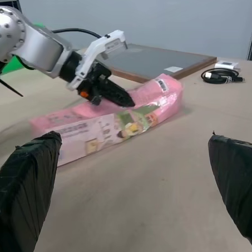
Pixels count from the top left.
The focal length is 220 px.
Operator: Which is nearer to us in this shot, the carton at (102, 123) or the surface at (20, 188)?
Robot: It's the surface at (20, 188).
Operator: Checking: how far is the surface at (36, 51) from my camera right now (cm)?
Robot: I'd say 29.7 cm.
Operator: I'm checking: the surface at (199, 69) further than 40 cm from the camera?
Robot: Yes.
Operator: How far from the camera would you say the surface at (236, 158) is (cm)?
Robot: Roughly 8.0 cm.
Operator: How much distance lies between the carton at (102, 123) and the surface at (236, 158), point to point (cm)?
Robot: ~26.0 cm
